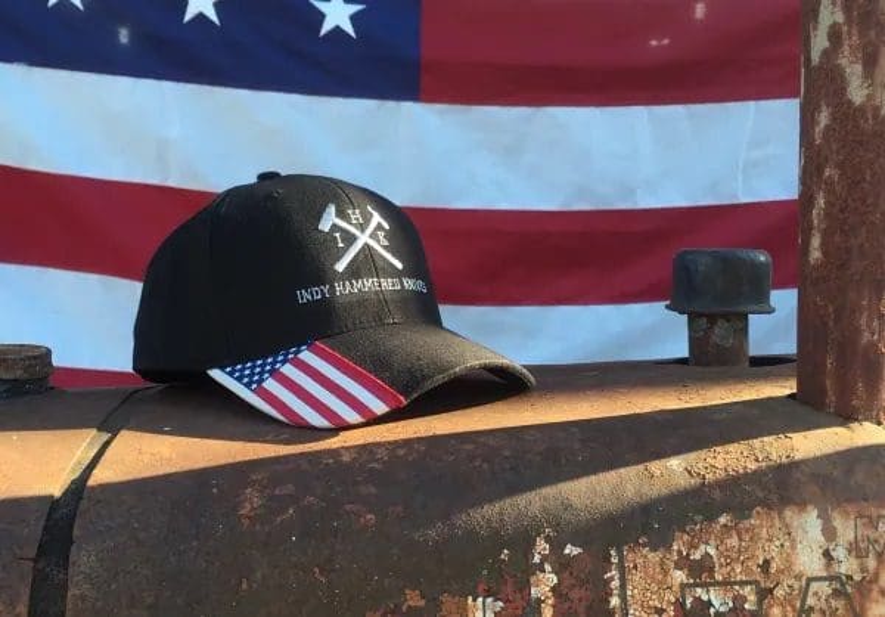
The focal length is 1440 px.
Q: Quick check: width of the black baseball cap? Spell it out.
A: Fifteen centimetres.
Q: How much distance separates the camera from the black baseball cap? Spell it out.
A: Eighty-six centimetres.
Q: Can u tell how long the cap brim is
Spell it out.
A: Eighteen centimetres.
